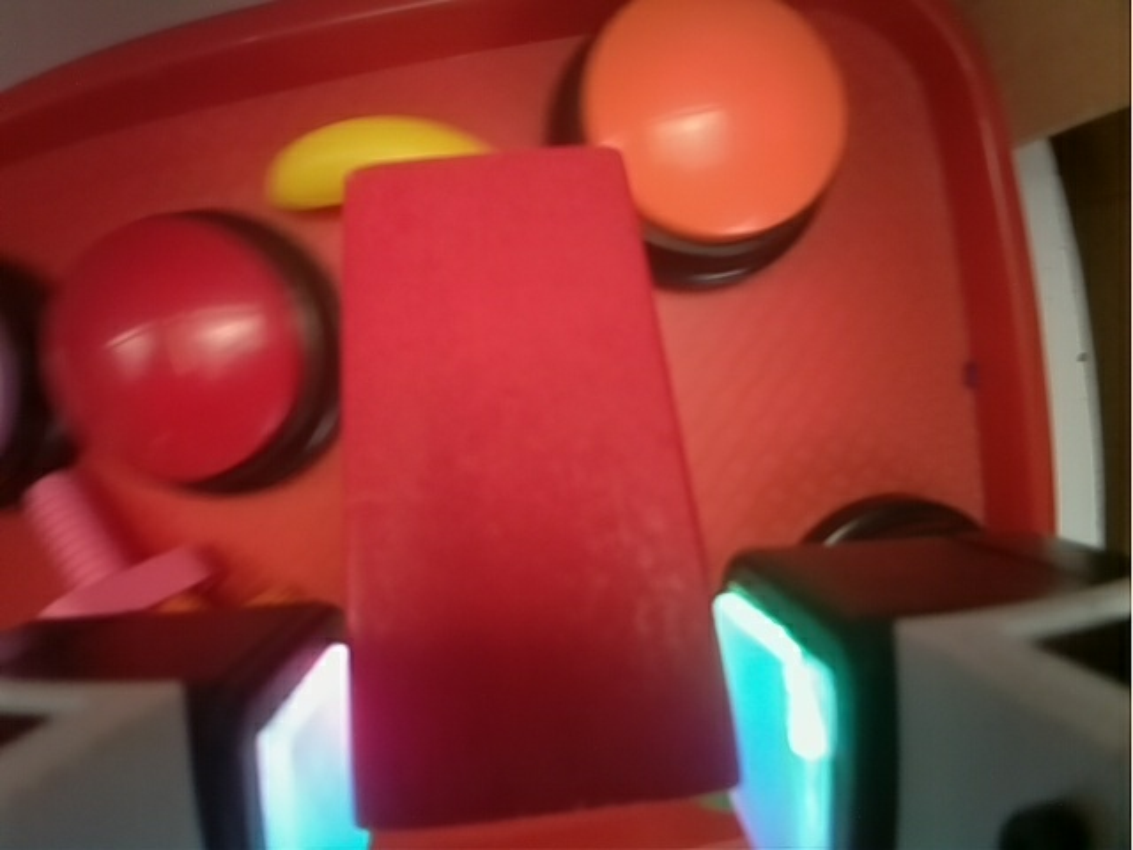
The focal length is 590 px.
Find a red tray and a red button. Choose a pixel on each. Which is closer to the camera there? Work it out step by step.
Red tray: pixel (871, 367), depth ≈ 18.9 cm
Red button: pixel (179, 353), depth ≈ 14.4 cm
Comparison: 14.4 < 18.9
Closer: red button
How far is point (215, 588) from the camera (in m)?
0.183
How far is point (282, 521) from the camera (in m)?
0.184
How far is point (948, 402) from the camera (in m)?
0.192
